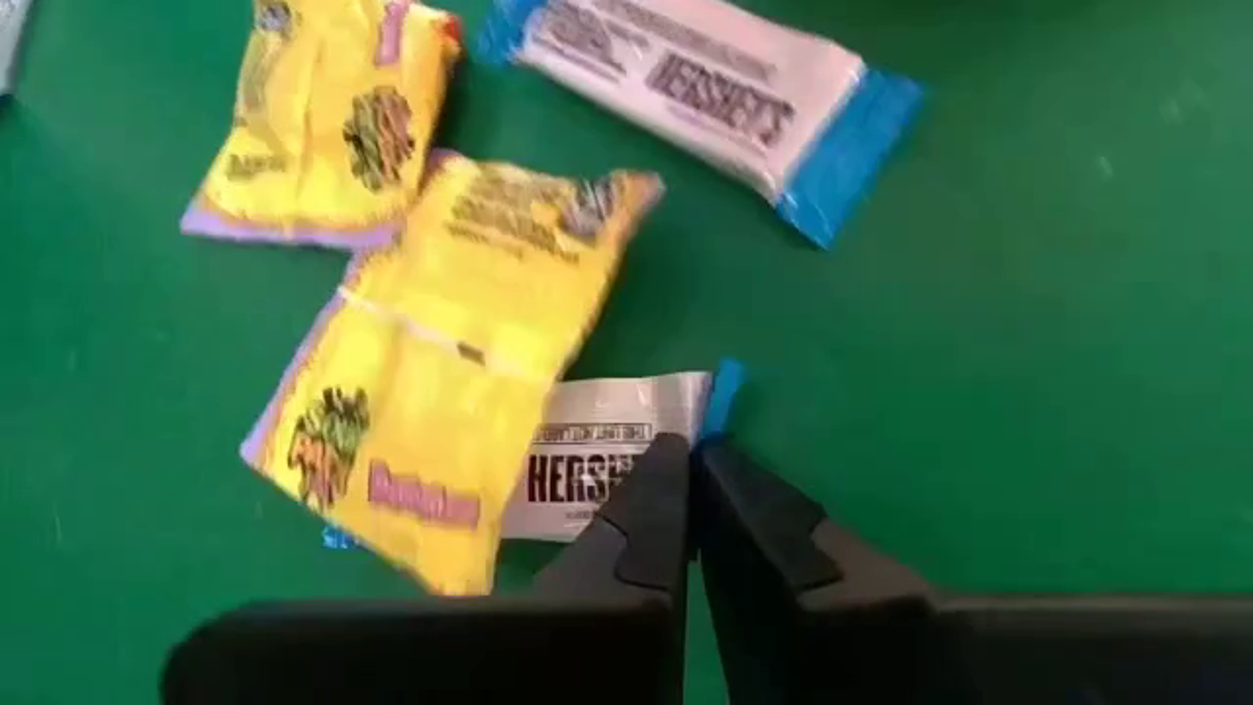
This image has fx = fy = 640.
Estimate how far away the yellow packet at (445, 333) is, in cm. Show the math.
Real size ~ 7.5 cm
Edges: (359, 535), (516, 168)
Size in the image = sqrt((516 - 359)**2 + (535 - 168)**2) = 399 px
Depth = focal length * real size / size in the image = 640 * 7.5 / 399 = 12.0 cm
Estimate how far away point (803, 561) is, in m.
0.06
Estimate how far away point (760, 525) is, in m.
0.07
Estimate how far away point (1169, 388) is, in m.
0.10
